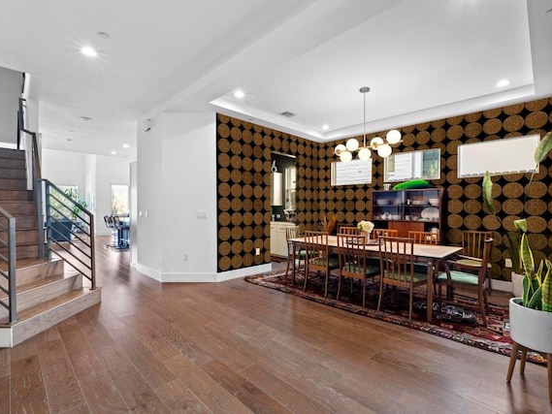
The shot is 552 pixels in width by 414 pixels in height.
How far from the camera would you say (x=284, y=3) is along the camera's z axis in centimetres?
231

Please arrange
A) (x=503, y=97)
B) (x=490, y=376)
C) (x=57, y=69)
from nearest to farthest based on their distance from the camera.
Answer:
(x=490, y=376) → (x=57, y=69) → (x=503, y=97)

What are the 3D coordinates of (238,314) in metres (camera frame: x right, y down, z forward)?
(-0.43, 1.21, 3.20)

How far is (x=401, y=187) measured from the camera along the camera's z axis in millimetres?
5051

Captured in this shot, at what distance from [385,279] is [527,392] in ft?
4.94

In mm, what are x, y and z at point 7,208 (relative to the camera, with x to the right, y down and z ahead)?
(-3510, 26, 3700)

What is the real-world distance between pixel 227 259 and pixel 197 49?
310 cm

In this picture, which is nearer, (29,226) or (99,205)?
(29,226)

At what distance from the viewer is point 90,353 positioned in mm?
2337

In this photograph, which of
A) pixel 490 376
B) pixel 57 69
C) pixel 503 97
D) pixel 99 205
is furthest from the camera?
pixel 99 205

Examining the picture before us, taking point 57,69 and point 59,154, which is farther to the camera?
point 59,154

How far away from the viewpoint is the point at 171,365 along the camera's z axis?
218 cm

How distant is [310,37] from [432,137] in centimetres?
346

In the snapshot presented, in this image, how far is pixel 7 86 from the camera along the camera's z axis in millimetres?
5515

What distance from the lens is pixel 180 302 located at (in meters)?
3.63

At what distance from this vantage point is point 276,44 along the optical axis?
2639 mm

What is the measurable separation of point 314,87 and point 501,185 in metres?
3.18

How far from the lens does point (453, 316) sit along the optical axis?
311 centimetres

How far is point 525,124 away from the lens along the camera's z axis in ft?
13.5

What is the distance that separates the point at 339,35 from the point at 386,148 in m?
1.69

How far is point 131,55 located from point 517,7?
3.66 meters

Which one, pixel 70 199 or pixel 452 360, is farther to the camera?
pixel 70 199

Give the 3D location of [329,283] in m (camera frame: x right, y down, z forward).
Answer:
(0.83, 1.20, 4.45)
